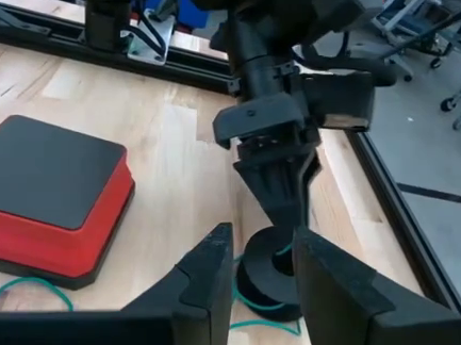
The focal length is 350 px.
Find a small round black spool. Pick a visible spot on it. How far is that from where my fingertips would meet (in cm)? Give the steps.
Where the fingertips would meet: at (266, 239), depth ≈ 10.9 cm
Small round black spool: at (265, 278), depth ≈ 25.5 cm
Ahead = object depth - fingertip depth = 25.5 - 10.9 = 14.6 cm
Right of the fingertips ≈ 1.4 cm
Down from the fingertips ≈ 5.4 cm
Total distance = √(ahead² + right² + down²) = √(14.6² + 1.4² + 5.4²) = 15.6 cm
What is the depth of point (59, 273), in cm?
23.1
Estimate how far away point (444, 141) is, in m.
2.477
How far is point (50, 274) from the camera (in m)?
0.231
